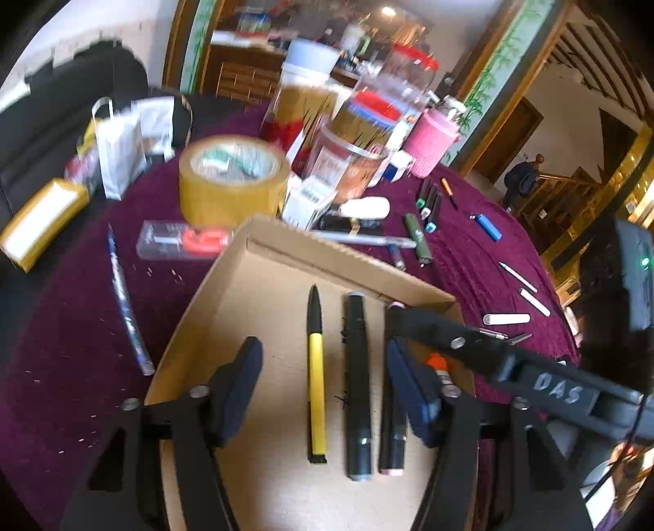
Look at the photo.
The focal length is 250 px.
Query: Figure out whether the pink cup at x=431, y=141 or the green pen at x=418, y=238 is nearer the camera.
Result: the green pen
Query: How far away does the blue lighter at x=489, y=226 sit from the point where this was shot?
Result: 46 cm
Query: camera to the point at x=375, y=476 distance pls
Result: 13 cm
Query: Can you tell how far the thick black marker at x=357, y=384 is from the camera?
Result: 16 cm
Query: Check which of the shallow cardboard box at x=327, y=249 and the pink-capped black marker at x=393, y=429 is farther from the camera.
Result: the shallow cardboard box
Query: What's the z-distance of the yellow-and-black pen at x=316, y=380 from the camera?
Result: 16 cm
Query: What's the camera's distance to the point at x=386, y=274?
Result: 21 cm
